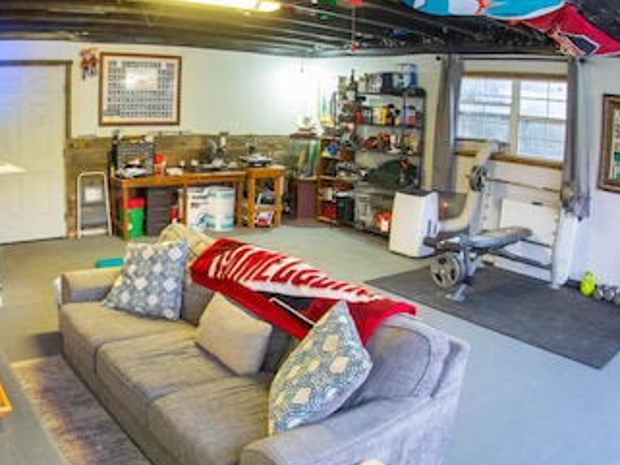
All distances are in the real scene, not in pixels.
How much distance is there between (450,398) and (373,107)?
6.35 meters

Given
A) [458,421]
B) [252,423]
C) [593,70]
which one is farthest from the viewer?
[593,70]

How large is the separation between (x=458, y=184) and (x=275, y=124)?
2.91 metres

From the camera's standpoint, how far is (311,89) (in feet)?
32.6

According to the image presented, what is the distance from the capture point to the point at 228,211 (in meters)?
8.65

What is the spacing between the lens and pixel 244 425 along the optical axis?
2959mm

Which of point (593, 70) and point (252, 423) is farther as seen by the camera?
point (593, 70)

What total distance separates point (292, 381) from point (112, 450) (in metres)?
1.20

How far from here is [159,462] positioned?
324 centimetres

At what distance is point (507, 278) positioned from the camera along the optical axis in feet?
24.2

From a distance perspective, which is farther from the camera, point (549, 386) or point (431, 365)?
point (549, 386)

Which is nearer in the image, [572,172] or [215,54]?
[572,172]

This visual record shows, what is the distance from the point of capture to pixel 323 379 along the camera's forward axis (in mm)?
2882

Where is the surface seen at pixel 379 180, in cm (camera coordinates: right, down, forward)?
(86, -68, 866)

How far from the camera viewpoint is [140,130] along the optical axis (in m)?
8.27

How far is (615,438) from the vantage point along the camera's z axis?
419 cm

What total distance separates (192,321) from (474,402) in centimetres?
190

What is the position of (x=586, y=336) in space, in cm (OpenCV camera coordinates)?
(226, 86, 581)

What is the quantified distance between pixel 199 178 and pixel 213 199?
393 millimetres

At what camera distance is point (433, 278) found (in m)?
7.01

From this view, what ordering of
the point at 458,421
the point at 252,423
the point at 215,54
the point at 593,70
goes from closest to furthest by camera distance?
the point at 252,423 < the point at 458,421 < the point at 593,70 < the point at 215,54

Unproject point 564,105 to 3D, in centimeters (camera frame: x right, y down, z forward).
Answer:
(265, -135, 732)

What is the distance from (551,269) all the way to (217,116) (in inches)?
182
